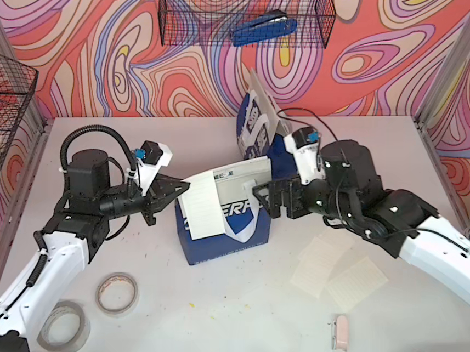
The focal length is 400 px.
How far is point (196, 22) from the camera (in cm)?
102.4
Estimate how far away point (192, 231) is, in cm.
81.0
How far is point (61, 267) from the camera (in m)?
0.530
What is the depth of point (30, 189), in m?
1.080
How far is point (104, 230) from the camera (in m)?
0.643
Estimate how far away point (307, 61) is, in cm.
112.1
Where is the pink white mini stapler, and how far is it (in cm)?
(341, 322), 82.0 cm
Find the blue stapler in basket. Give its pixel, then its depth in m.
(271, 25), 0.910 m
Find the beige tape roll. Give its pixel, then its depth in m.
(117, 293), 0.890 m
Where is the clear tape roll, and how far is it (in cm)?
(44, 339), 82.3 cm
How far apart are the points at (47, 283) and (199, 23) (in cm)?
74.5
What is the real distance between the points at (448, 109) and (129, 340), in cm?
103.7
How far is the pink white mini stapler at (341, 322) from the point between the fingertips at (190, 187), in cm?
41.7
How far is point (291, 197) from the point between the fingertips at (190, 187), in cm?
20.5
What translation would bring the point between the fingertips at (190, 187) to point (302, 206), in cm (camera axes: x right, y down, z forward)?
19.2, 2.4, -9.9
